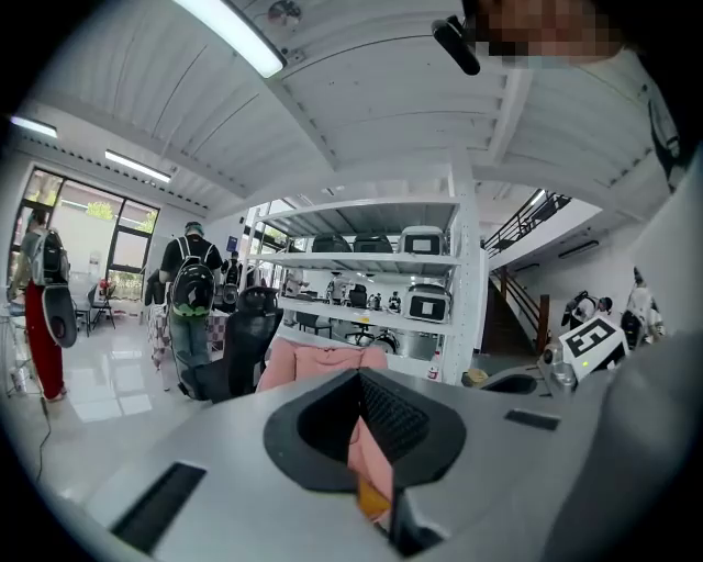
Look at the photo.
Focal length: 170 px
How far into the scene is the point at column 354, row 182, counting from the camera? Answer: About 185 cm.
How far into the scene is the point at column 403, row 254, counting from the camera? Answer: About 100 cm.
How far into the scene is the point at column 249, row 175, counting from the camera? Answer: About 217 cm.
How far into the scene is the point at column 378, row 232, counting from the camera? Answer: About 166 cm.
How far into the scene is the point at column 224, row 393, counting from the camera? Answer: About 72 cm.
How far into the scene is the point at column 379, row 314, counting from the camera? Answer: About 121 cm.
